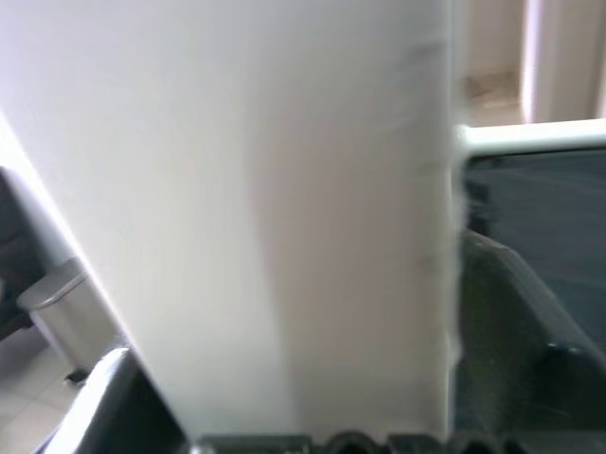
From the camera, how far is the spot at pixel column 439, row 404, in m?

0.067 meters

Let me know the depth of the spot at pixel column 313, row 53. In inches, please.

1.9 inches

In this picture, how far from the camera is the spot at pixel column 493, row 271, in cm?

7.1 centimeters

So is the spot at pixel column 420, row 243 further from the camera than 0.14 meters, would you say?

no

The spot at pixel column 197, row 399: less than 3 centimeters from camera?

no

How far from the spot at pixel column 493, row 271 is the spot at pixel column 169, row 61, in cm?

6.4 centimeters

